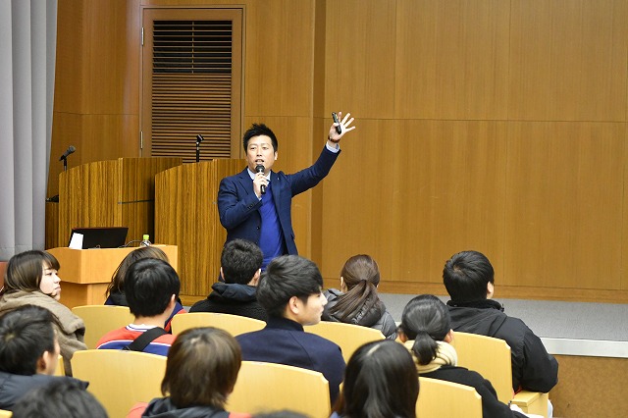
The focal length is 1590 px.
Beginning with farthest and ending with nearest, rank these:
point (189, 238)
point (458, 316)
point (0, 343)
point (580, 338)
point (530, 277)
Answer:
point (530, 277) → point (189, 238) → point (580, 338) → point (458, 316) → point (0, 343)

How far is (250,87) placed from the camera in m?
14.5

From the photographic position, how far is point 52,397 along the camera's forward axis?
287cm

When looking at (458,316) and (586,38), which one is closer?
(458,316)

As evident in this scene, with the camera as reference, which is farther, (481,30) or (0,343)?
(481,30)

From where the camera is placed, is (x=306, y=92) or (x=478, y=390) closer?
(x=478, y=390)

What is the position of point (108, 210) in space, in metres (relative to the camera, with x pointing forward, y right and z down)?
(12.10, -1.57, 0.01)

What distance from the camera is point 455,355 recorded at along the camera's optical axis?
4.85 m

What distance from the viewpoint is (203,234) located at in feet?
40.8

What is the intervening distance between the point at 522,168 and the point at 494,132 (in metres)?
0.43

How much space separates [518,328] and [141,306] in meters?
1.77

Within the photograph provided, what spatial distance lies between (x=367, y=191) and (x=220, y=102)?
1639mm

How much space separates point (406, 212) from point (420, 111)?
3.16 ft

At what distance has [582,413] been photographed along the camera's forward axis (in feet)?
32.3

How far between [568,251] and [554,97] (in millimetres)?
1422

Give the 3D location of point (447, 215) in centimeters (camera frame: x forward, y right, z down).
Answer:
(1491, 126, 6)

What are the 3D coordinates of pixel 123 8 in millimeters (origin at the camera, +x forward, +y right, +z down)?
(14866, -1789, -1881)

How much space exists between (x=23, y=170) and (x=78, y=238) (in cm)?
186

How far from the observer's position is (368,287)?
726 cm

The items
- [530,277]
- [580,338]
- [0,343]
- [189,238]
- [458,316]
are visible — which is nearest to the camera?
[0,343]

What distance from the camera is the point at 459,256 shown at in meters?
6.94

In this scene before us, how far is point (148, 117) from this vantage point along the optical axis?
15.0 metres

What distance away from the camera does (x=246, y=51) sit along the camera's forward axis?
47.5 feet
